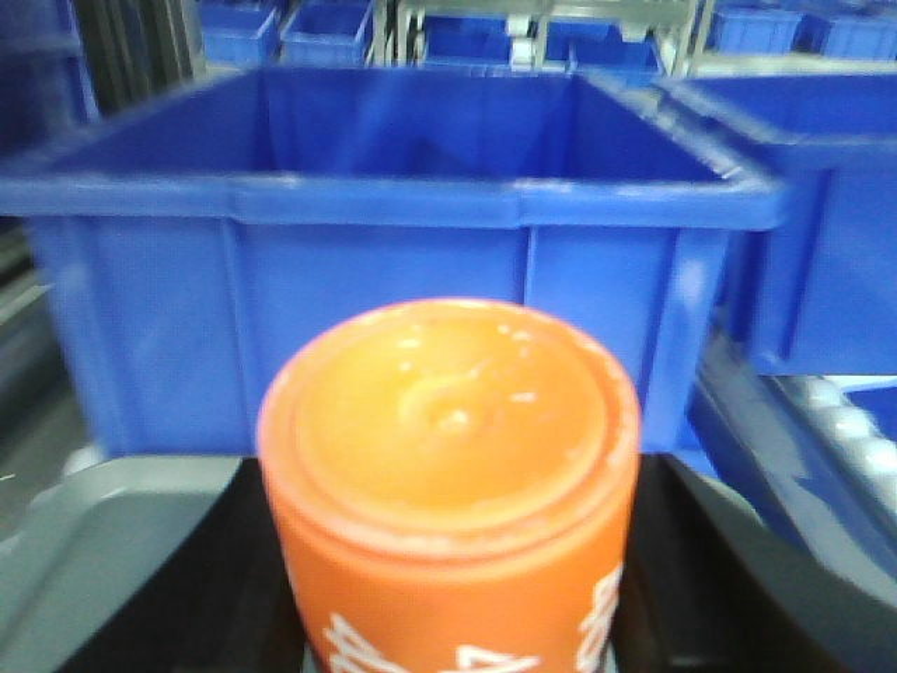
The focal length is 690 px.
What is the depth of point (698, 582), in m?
0.085
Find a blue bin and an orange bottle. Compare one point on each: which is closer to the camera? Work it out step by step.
Blue bin: pixel (359, 189), depth ≈ 30.8 cm
Orange bottle: pixel (450, 440), depth ≈ 8.1 cm
Compare the depths: 8.1 < 30.8
Closer to the camera: orange bottle
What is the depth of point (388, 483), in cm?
7.6
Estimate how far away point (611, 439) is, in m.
0.080
